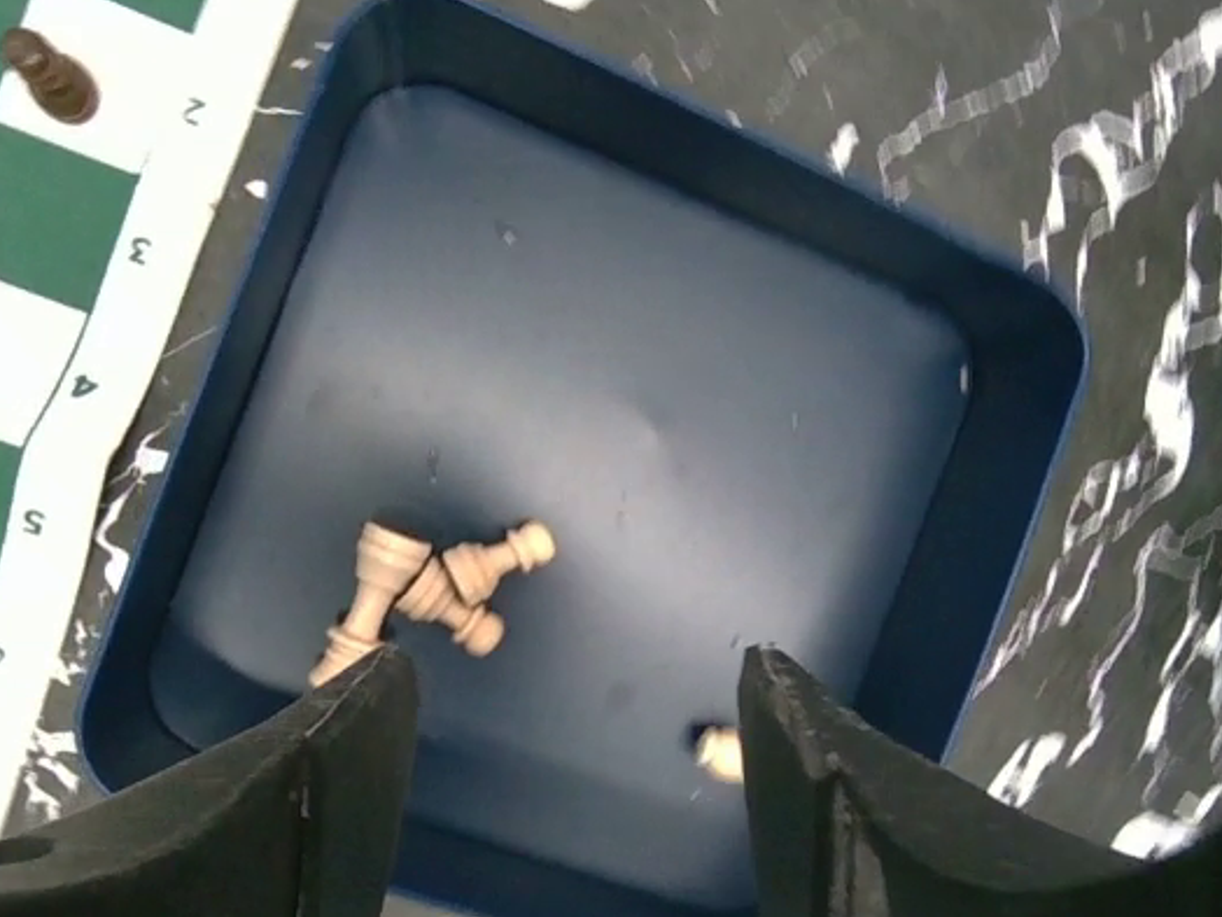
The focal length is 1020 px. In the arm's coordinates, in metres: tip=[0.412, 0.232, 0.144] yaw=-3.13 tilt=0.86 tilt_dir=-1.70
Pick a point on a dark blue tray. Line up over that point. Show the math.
Dark blue tray: pixel (591, 323)
Going straight down, the gripper lands at: (517, 603)
Gap right in the picture ≈ 0.020 m
Gap up in the picture ≈ 0.075 m
Picture right, in the arm's axes = (cos(yaw), sin(yaw)) = (cos(-3.13), sin(-3.13)) = (-1.000, -0.012)
Picture up, in the arm's axes = (-sin(yaw), cos(yaw)) = (0.012, -1.000)
Move = gap right * picture right + gap up * picture up = 0.020 * (-1.000, -0.012) + 0.075 * (0.012, -1.000) = (-0.019, -0.075) m
New position = tip + move = (0.412, 0.232) + (-0.019, -0.075) = (0.393, 0.157) m
Length of the move = sqrt((-0.019)^2 + (-0.075)^2) = 0.077 m
Lined up already (within 0.02 m)? 0.077 >= 0.02, so no
